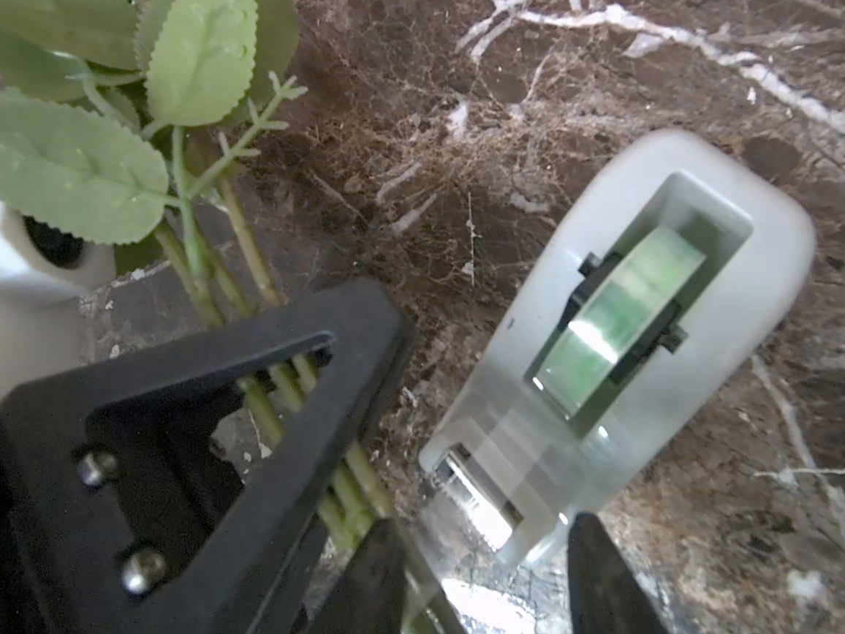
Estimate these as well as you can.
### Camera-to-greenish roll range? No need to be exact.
about 11 centimetres

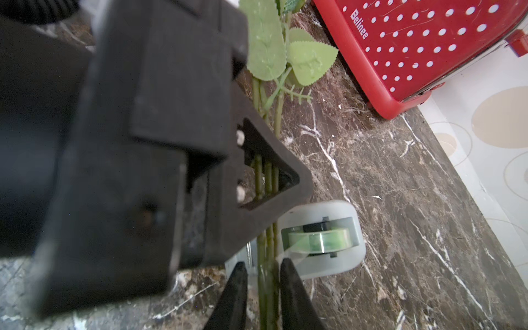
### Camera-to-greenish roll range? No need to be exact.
about 14 centimetres

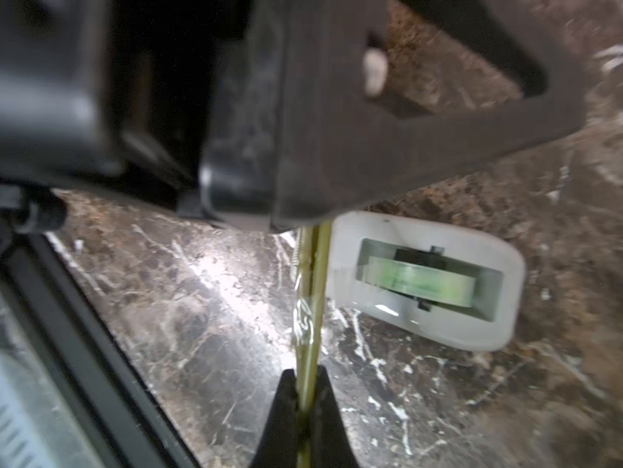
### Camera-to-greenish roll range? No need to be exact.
about 12 centimetres

